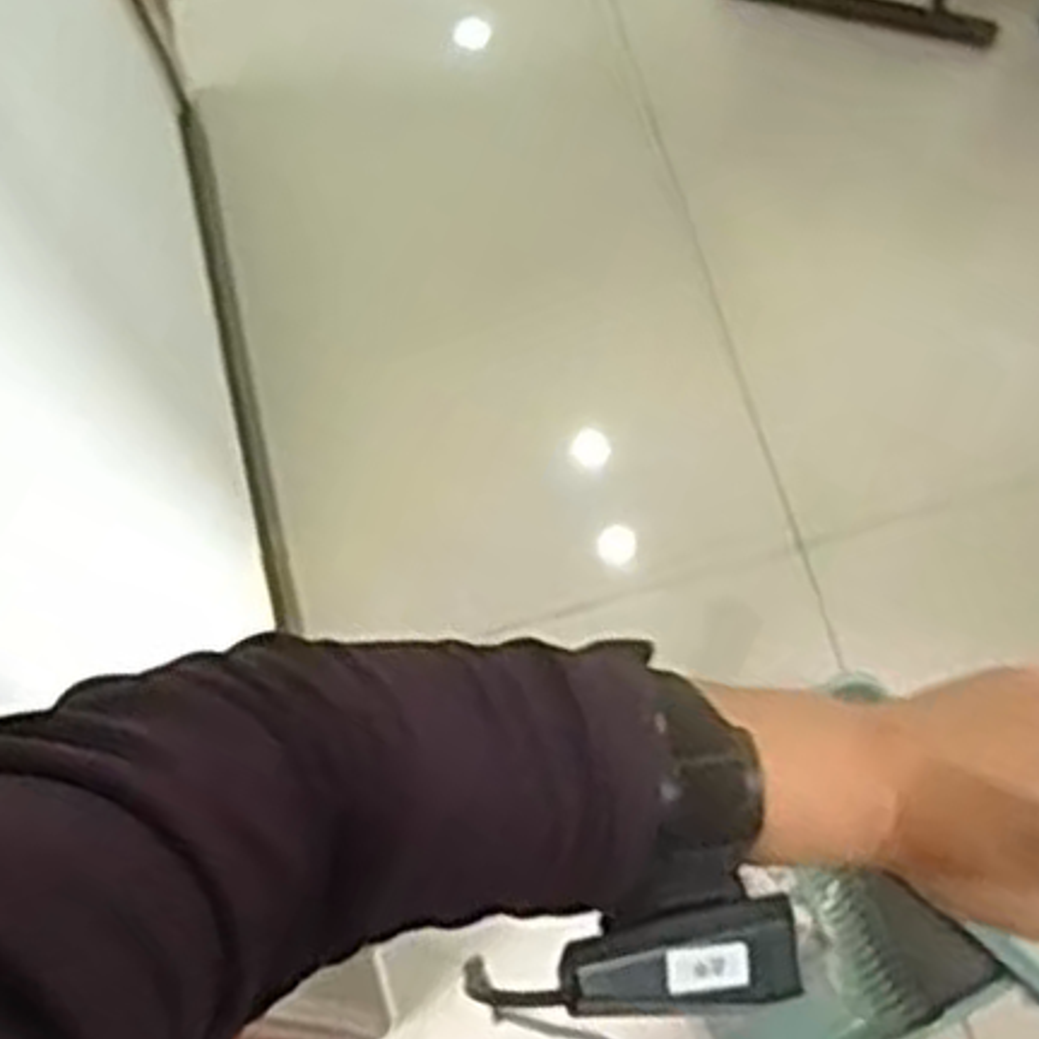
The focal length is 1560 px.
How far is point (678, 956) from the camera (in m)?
0.451
